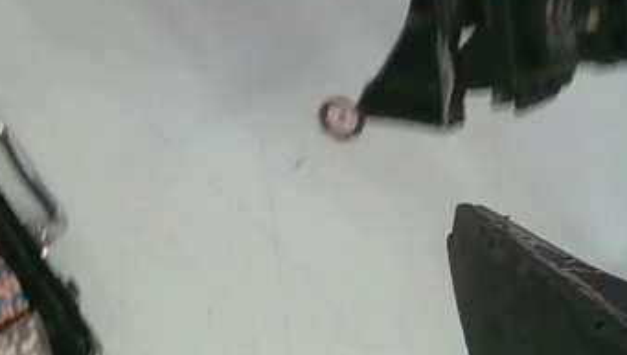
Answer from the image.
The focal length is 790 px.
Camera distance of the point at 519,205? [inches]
27.5in
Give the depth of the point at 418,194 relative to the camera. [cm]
67.3cm
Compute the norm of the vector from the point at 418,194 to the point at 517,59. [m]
0.245m
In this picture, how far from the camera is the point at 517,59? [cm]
44.2cm
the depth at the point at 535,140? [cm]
73.8cm
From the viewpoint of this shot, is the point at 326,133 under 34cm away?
no
